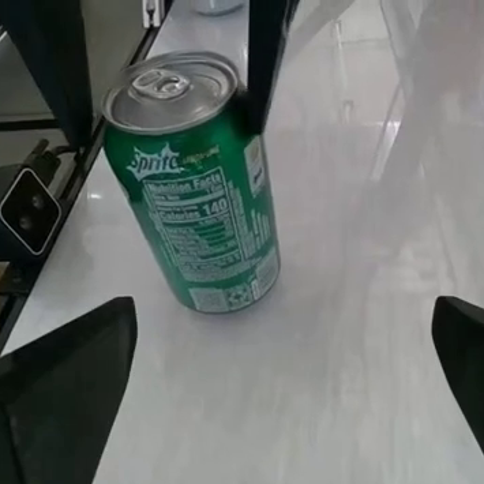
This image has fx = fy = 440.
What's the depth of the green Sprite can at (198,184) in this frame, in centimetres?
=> ~16.5 centimetres
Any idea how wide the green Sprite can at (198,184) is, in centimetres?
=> ~5.8 centimetres
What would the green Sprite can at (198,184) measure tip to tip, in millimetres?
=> ~126 millimetres
